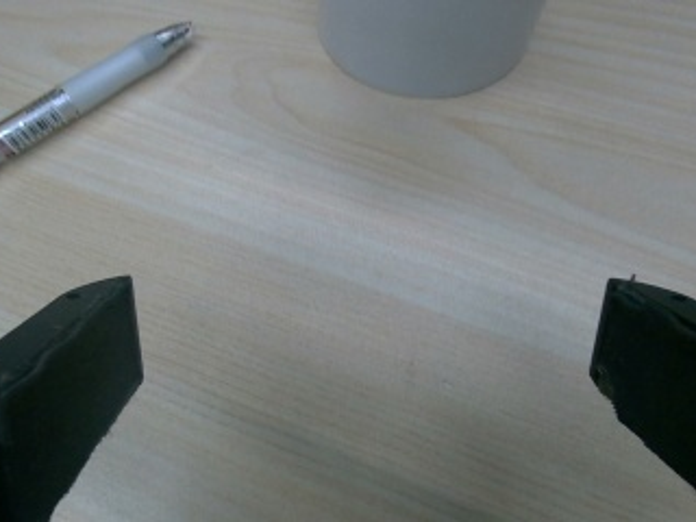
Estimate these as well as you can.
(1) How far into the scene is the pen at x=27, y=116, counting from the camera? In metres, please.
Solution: 0.157 m.
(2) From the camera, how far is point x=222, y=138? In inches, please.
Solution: 6.5 in.
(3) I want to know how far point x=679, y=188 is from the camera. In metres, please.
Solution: 0.157 m.
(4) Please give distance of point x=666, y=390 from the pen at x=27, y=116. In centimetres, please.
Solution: 19.4 cm.
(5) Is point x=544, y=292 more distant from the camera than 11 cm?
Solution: Yep.
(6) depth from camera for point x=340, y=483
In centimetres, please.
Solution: 11.9 cm.
